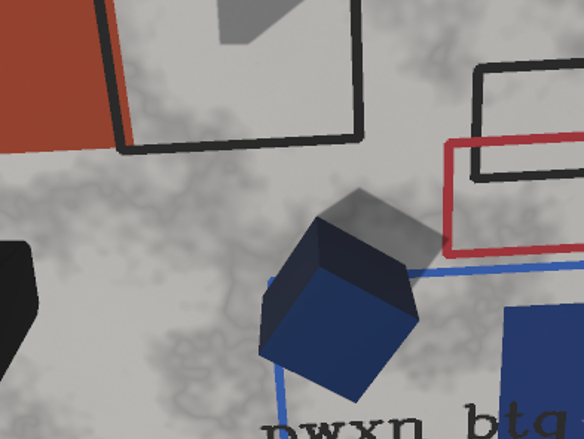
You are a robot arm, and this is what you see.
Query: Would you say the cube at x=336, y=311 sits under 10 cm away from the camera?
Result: No
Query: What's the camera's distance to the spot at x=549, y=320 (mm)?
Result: 211 mm
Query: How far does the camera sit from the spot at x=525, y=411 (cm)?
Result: 22.3 cm
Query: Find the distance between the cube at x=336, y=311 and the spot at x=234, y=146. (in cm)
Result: 4.4 cm
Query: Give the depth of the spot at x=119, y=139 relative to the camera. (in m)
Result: 0.191 m
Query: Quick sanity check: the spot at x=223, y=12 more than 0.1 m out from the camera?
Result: Yes
